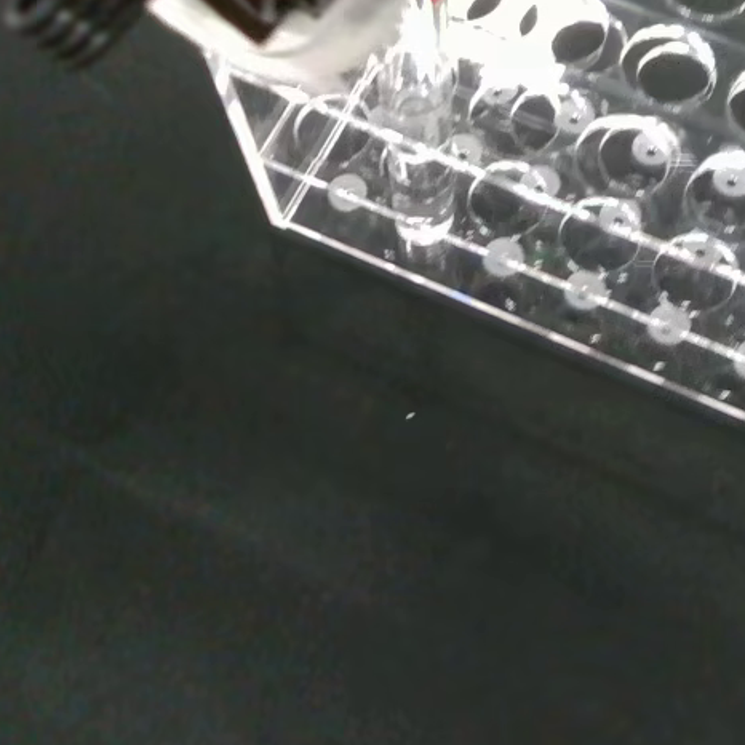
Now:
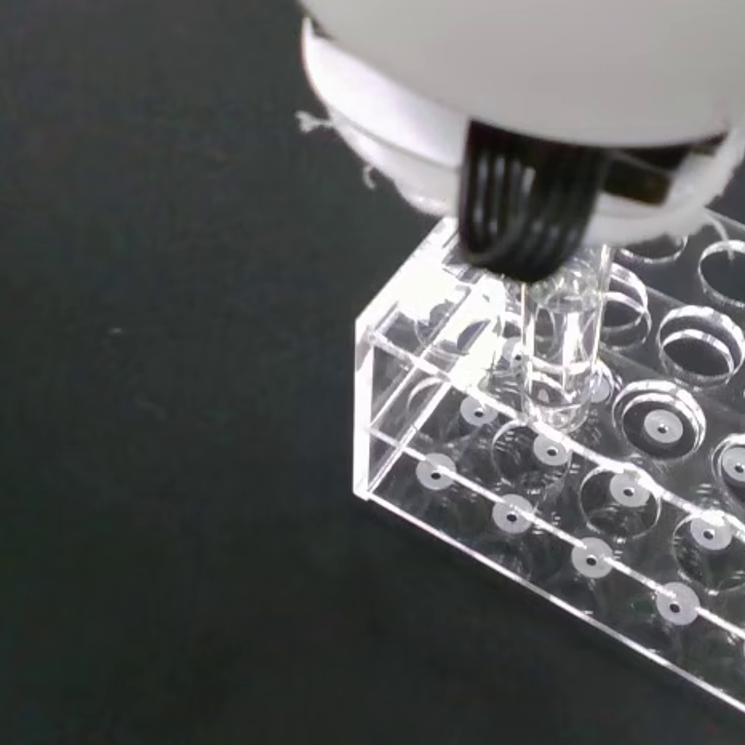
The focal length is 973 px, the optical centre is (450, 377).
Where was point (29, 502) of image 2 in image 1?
out of view
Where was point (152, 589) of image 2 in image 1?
[105, 269]
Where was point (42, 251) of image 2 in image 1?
out of view
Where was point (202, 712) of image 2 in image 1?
[155, 370]
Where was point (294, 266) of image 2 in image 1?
out of view
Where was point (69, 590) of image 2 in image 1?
[33, 273]
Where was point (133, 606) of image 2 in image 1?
[90, 285]
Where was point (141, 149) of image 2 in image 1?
out of view
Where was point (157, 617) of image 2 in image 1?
[111, 294]
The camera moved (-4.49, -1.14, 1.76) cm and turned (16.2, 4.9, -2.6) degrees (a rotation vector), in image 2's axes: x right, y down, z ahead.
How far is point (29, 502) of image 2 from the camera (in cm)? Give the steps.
Match in image 1: out of view, so can't triangulate
Depth by eye ≈ 25.5 cm
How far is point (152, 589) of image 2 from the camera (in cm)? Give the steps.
Match in image 1: (105, 269)
Lens distortion: small
Corrected for the turn = (105, 269) rotated by (-16.2, -4.9, 2.6) degrees = (4, 529)
Shift in x = 4 - 152 = -148 px
Pixels from centre = 4 - 450 = -446 px
Depth = (focal length * move right - pixels from centre * move ahead) / shift = (973 * (-4.49) - (-446) * 1.76) / (-148) = (-4368.77 - (-784.96)) / (-148) = -3583.81 / (-148) = 24.2 cm
